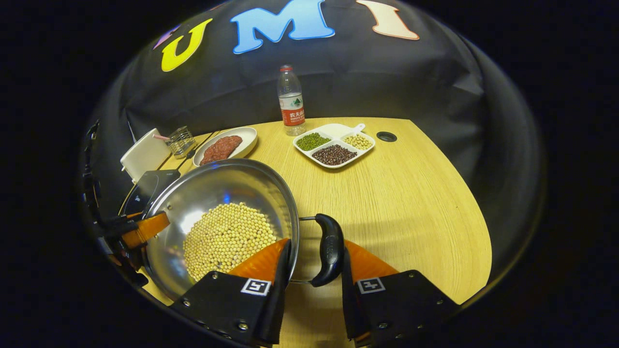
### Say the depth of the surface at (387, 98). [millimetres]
405 millimetres.

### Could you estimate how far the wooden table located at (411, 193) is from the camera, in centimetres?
22.3 centimetres.

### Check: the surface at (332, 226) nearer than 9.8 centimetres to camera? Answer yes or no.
No.

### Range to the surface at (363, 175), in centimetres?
27.2 centimetres.

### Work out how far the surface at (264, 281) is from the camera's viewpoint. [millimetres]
70 millimetres.

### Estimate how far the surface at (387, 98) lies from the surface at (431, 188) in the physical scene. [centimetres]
37.0 centimetres.

